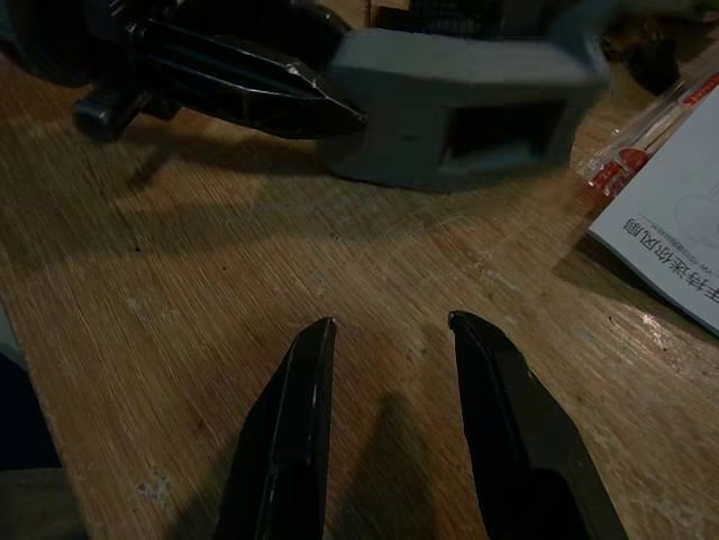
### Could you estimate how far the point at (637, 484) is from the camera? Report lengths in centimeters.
around 11.7 cm

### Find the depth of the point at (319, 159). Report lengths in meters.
around 0.196 m

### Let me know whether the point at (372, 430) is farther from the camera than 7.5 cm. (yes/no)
yes

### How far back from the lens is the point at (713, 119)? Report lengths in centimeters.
around 17.3 cm

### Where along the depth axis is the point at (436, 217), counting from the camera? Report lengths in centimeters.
around 17.4 cm

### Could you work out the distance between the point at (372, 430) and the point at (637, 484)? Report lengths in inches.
around 2.7 in

